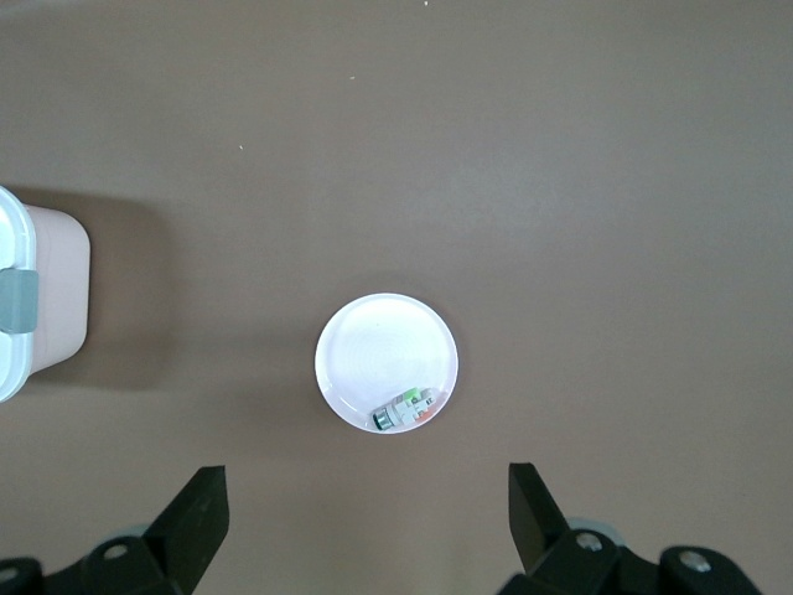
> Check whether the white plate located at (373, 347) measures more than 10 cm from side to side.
Yep.
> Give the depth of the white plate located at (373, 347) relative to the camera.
About 63.1 cm.
